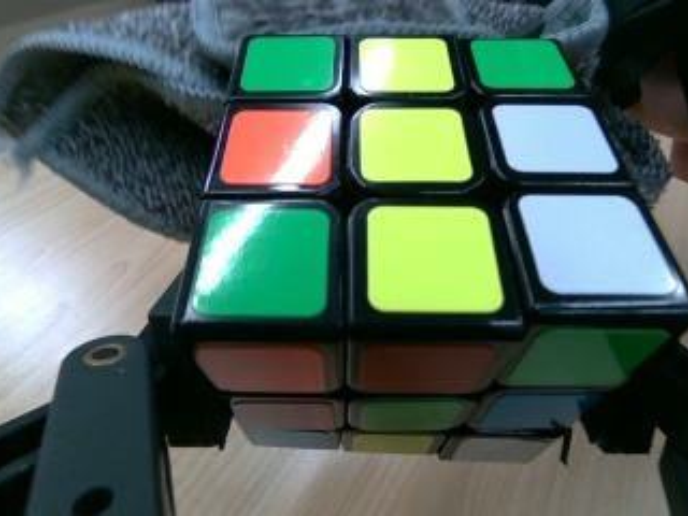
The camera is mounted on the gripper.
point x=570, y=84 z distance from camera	8 cm.
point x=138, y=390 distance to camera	7 cm.
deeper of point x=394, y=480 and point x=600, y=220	Point x=394, y=480.
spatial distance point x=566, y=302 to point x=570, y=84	4 cm.
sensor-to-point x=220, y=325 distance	6 cm.
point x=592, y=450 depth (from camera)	18 cm.
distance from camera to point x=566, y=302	6 cm.
